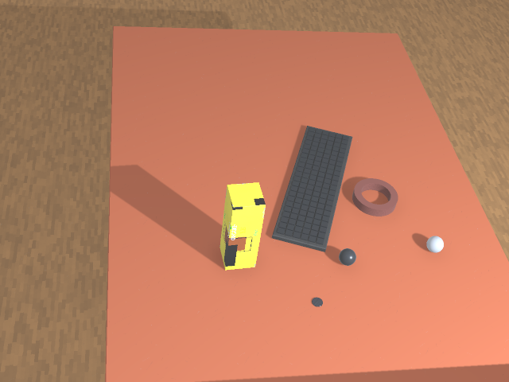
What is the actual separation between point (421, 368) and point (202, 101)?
0.97m

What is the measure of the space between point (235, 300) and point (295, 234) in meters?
0.23

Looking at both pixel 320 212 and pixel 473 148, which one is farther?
pixel 473 148

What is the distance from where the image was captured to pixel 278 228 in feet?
5.52

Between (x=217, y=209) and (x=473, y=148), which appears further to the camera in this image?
(x=473, y=148)

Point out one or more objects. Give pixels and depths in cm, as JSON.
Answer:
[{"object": "box", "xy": [242, 225], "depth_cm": 149.8}]

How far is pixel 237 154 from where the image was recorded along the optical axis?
6.157 ft

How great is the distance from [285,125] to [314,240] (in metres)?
0.44

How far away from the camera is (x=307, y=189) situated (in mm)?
1789

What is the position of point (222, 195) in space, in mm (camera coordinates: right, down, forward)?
(-80, 11, 1763)

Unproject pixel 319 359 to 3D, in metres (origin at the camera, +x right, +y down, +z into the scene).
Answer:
(0.133, 0.345, 1.455)

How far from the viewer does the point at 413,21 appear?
3835mm

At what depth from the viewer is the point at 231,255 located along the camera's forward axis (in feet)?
5.13

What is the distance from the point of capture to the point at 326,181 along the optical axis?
1816 mm

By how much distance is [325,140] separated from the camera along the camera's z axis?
1932 millimetres

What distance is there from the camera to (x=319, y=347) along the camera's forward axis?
1.48 metres

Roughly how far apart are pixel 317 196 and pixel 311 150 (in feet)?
0.58

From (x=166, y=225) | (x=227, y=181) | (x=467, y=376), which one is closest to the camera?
(x=467, y=376)
